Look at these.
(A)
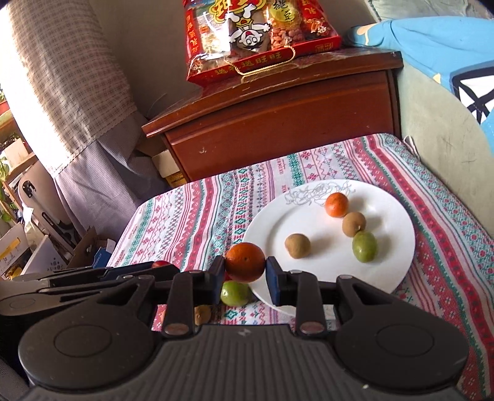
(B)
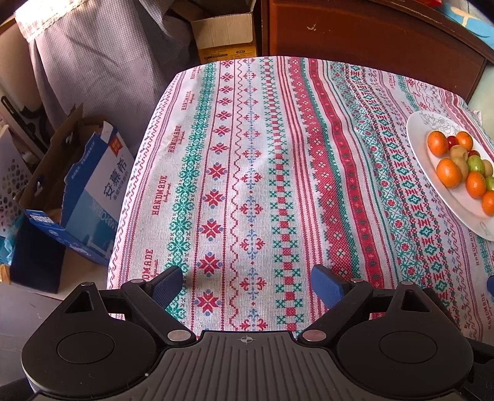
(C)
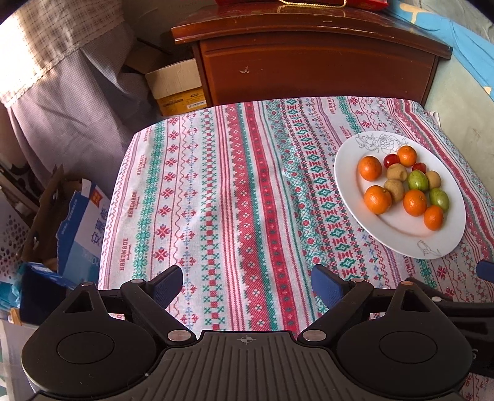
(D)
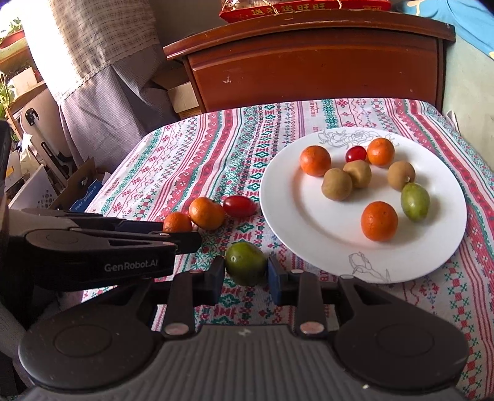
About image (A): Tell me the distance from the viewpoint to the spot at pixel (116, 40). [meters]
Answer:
0.594 meters
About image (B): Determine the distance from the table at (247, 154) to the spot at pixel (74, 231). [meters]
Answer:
0.329 meters
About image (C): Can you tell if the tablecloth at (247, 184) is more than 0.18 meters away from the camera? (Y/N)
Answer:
Y
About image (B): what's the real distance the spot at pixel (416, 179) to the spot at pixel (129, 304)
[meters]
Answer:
0.266 meters
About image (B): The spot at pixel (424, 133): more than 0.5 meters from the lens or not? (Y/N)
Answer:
N
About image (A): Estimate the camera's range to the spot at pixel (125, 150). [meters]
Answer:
0.564 meters
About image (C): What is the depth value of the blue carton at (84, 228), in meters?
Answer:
0.409 meters
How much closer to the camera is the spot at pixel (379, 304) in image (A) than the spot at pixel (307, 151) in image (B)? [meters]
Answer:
0.148 meters
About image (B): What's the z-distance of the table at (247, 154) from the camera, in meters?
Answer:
0.214 meters
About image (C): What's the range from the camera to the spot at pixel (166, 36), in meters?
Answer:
0.540 meters
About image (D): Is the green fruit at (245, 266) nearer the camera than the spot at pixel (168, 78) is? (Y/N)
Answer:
Y
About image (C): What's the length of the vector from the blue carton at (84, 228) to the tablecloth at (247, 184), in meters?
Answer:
0.385 meters
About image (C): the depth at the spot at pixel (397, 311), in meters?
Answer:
0.064 meters
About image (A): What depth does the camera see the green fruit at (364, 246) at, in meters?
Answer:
0.199 meters
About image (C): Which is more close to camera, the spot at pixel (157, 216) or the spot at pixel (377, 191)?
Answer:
The spot at pixel (377, 191)
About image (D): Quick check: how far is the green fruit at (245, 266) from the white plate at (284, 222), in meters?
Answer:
0.060 meters
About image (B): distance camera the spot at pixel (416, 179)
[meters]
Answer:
0.196 meters
